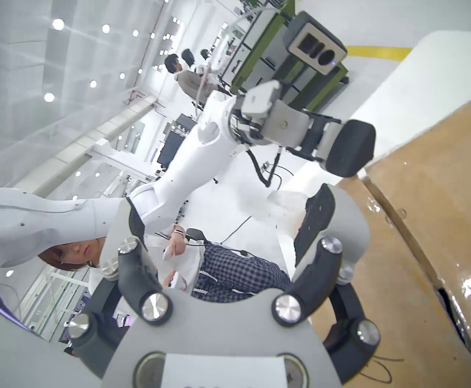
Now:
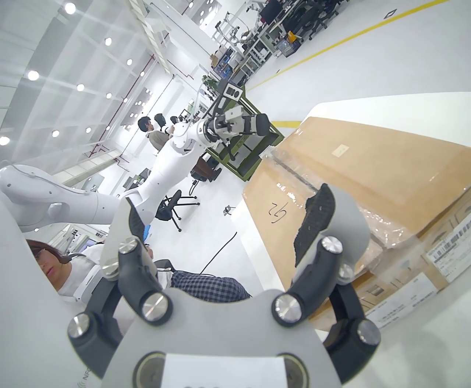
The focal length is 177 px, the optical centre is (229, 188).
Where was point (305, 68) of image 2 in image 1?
out of view
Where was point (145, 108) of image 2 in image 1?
[174, 42]
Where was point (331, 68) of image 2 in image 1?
out of view
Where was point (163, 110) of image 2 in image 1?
[193, 42]
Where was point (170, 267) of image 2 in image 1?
[202, 240]
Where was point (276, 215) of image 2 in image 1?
hidden
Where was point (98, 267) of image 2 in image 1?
hidden
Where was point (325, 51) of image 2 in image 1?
out of view
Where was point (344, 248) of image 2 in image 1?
on the gripper
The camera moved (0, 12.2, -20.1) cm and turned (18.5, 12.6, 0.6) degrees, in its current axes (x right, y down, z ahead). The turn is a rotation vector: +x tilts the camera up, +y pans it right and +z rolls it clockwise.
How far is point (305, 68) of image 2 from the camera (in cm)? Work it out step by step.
In image 1: out of view, so can't triangulate
Depth ~ 280.2 cm
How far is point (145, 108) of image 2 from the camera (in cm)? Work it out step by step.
In image 1: (174, 42)
Lens distortion: too large to triangulate
Depth ~ 557.9 cm
